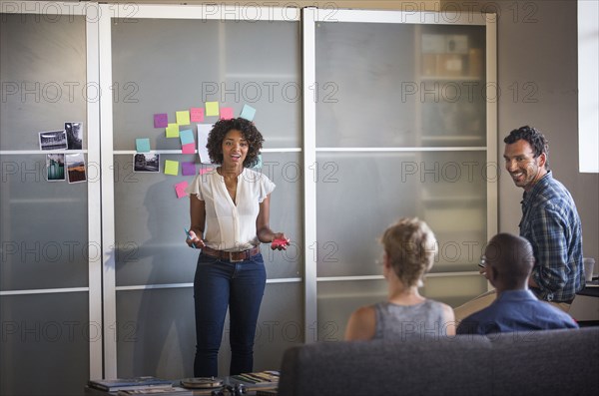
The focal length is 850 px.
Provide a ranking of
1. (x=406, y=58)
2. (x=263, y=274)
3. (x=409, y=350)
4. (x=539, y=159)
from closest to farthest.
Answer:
(x=409, y=350) < (x=539, y=159) < (x=263, y=274) < (x=406, y=58)

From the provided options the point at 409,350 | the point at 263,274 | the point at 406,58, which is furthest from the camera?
the point at 406,58

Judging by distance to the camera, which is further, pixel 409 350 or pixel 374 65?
pixel 374 65

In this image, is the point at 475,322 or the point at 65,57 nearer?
the point at 475,322

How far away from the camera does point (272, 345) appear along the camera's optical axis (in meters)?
4.95

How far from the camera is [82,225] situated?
184 inches

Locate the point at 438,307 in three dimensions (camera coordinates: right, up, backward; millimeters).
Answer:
(439, -346, -2668)

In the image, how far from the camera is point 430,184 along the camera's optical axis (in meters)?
5.14

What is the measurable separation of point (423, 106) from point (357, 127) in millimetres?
441

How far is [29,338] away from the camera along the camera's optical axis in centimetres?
466

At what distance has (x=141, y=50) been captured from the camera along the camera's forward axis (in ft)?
15.5

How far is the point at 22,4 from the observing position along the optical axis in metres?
4.59

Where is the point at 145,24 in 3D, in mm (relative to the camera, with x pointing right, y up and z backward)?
(-865, 974, -4742)

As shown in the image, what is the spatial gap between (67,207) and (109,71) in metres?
0.79

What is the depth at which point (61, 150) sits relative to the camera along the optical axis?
465 centimetres

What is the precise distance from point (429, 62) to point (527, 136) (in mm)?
1648

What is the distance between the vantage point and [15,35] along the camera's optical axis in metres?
4.59

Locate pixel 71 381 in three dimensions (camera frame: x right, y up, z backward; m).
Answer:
(-1.27, -1.02, -4.72)

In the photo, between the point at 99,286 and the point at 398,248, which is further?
the point at 99,286

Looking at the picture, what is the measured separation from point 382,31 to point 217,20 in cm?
99

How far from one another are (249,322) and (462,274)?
5.22 ft

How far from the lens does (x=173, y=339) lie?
15.9ft

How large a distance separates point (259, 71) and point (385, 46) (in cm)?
79
